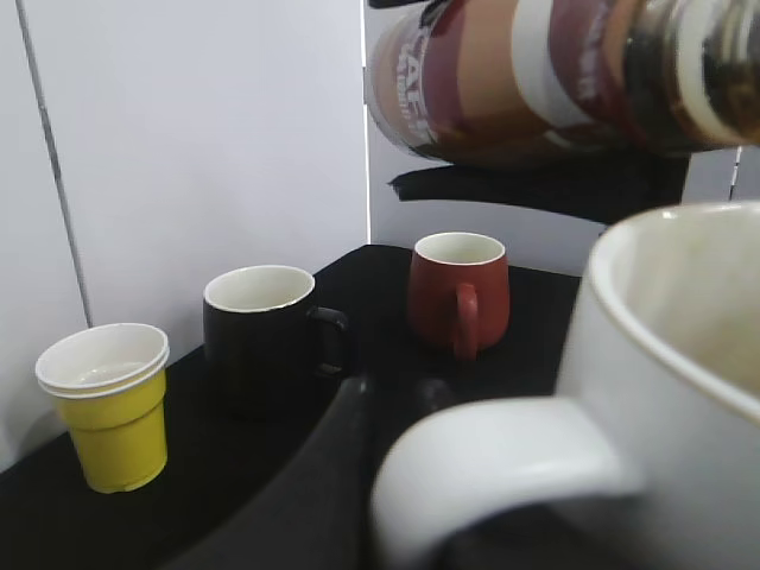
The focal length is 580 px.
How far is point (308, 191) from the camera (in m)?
0.624
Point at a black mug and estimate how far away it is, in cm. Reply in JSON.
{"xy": [270, 339], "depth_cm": 39.9}
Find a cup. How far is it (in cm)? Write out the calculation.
Location: (125, 448)
Opposite edges: (102, 327), (102, 492)
Size in the image = 492 - 327 = 165 px
True size ≈ 9.9 cm
Depth = focal length * true size / size in the image = 580 * 9.9 / 165 = 34.8 cm
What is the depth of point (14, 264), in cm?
36.2
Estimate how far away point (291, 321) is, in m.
0.404
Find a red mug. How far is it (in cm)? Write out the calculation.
Location: (457, 309)
Opposite edges: (409, 296), (508, 296)
Size in the image = 508 - 409 = 99 px
True size ≈ 8.4 cm
Depth = focal length * true size / size in the image = 580 * 8.4 / 99 = 49.2 cm
